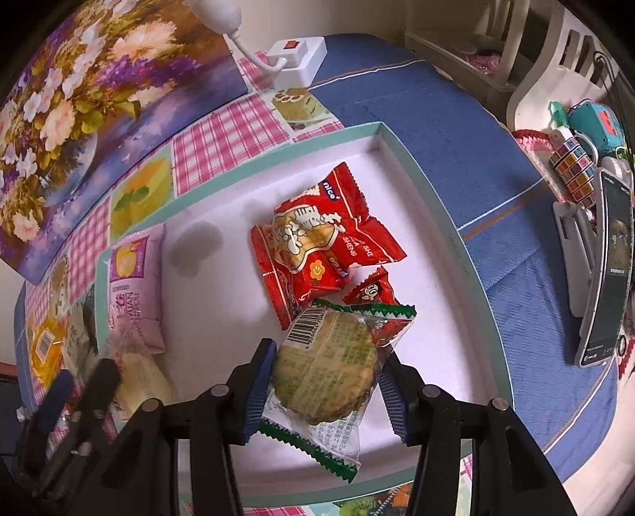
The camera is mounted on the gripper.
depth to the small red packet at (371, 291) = 12.0 centimetres
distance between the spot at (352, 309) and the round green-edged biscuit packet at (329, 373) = 3.2 centimetres
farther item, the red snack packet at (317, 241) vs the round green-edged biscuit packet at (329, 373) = The red snack packet
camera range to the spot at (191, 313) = 16.6 centimetres
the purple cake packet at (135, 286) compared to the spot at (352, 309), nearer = The spot at (352, 309)
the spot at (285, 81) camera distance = 21.0 centimetres
